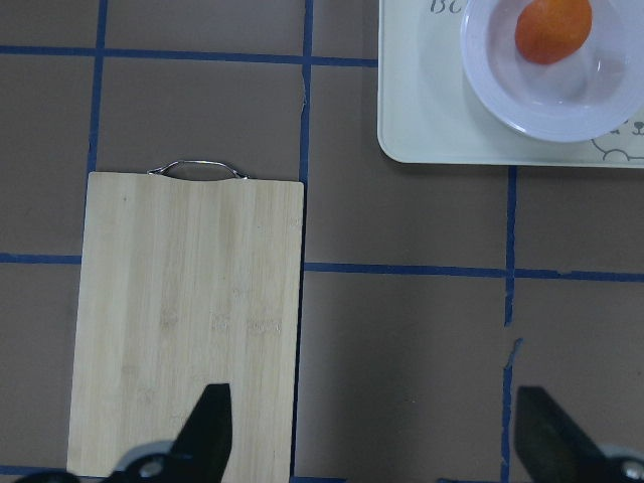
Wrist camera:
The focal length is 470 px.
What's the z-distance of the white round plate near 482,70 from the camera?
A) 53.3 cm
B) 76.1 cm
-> A
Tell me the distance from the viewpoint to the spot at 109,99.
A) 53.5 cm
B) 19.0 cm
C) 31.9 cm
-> A
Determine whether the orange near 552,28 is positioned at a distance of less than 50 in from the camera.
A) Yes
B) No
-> A
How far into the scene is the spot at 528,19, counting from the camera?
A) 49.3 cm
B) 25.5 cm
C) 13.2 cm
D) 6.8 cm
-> A
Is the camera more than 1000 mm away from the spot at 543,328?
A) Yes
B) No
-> B
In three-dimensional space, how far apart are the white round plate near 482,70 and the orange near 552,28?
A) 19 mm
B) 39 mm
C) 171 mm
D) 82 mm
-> D
